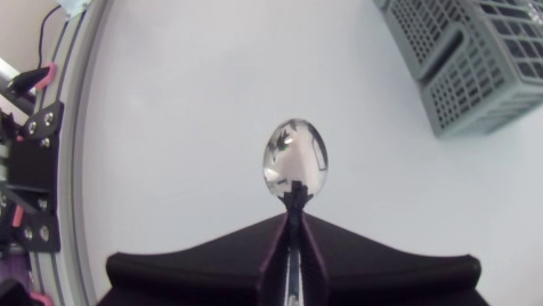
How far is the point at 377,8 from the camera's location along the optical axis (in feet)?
0.816

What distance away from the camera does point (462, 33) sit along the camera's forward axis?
132mm

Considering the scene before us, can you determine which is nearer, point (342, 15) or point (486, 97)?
point (486, 97)

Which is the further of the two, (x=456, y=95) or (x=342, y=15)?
(x=342, y=15)

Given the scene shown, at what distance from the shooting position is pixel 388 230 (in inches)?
7.50

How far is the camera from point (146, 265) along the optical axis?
1.66 inches

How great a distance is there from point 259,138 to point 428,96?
0.516ft

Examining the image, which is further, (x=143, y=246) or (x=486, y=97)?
(x=143, y=246)

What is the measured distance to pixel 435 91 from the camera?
187 millimetres

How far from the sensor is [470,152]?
0.197 meters

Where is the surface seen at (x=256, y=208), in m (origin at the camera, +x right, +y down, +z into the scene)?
(-0.013, 0.045, 0.208)

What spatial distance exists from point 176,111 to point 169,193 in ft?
0.257

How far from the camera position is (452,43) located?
5.84 inches

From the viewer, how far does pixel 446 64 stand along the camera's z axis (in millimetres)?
159

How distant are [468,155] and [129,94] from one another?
1.168 ft

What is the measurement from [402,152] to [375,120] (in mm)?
37

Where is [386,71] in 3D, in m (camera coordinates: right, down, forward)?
(0.110, -0.080, 0.227)
